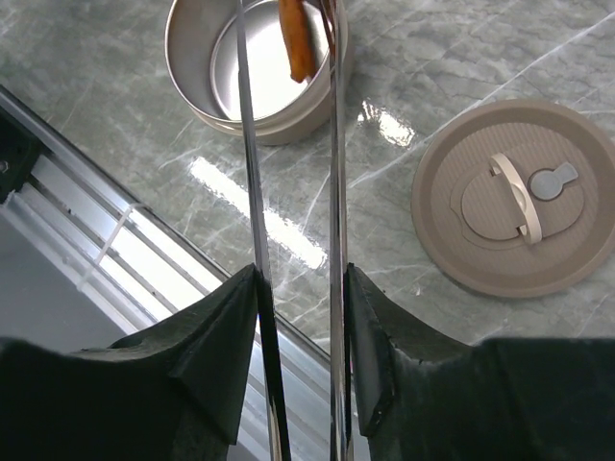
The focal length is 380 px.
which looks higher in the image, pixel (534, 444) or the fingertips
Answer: The fingertips.
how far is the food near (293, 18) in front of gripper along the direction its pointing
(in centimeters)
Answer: 18 cm.
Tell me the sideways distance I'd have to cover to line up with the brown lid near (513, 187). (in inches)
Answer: 4 in right.
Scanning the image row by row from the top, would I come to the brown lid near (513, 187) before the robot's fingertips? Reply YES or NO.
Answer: YES.
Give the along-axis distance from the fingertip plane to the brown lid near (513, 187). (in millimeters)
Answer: 57 mm.
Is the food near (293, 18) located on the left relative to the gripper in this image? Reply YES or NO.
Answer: YES.
